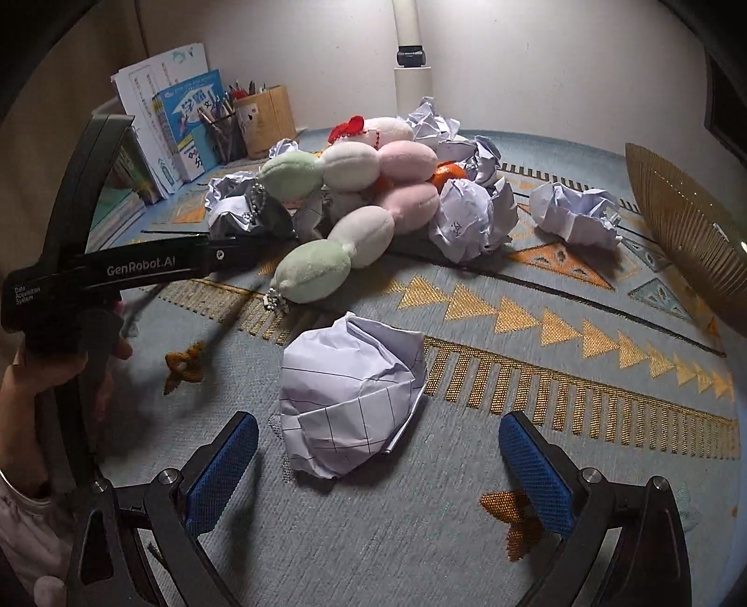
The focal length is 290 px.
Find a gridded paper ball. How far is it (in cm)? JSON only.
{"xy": [355, 397], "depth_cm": 9.4}
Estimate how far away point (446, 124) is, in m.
0.25
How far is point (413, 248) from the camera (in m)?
0.19
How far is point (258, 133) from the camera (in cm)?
35.9
